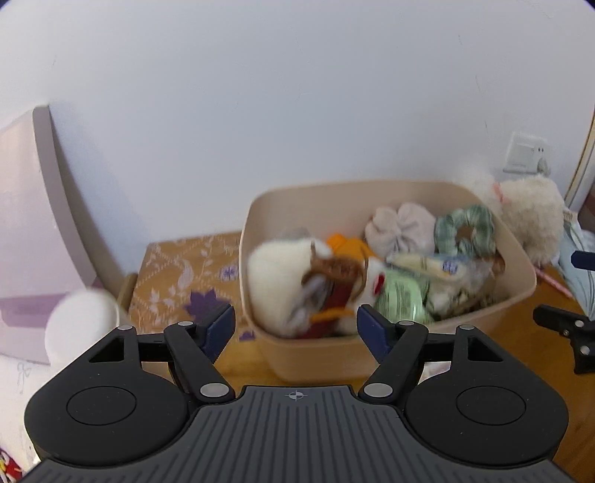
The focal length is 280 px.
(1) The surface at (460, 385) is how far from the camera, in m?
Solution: 0.057
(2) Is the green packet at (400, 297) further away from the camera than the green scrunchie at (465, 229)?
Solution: no
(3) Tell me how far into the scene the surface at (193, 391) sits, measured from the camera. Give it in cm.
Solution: 6.1
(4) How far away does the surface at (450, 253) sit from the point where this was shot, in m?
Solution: 0.277
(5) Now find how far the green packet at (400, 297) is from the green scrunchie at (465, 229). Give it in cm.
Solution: 13.2
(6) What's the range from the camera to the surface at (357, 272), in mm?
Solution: 226
